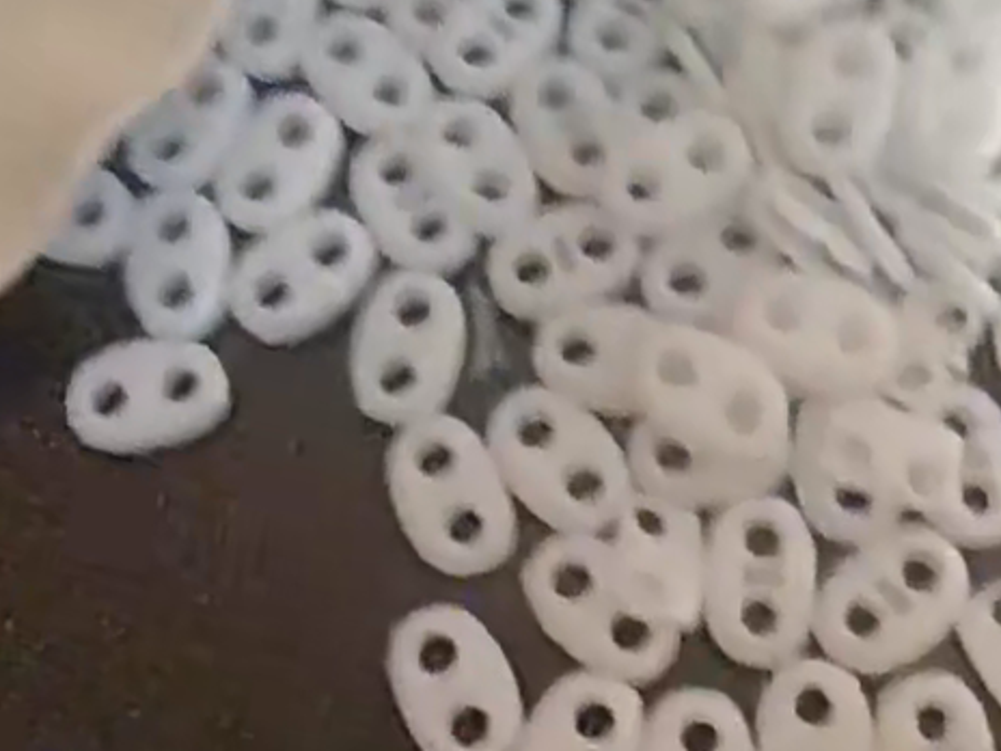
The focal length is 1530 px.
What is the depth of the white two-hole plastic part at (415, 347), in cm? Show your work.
Opposite edges: (403, 269), (403, 424)
Real span ≈ 2.2 cm
Span in the image = 424 - 269 = 155 px
Depth = focal length · real span / span in the image = 1530 · 2.2 / 155 = 21.7 cm
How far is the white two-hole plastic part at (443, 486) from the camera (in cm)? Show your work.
Opposite edges: (414, 421), (483, 574)
Real span ≈ 2.3 cm
Span in the image = √((483 - 414)² + (574 - 421)²) = 168 px
Depth = focal length · real span / span in the image = 1530 · 2.3 / 168 = 20.9 cm
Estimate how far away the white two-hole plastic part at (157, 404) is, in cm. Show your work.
Opposite edges: (64, 396), (231, 397)
Real span ≈ 2.4 cm
Span in the image = √((231 - 64)² + (397 - 396)²) = 167 px
Depth = focal length · real span / span in the image = 1530 · 2.4 / 167 = 22.0 cm
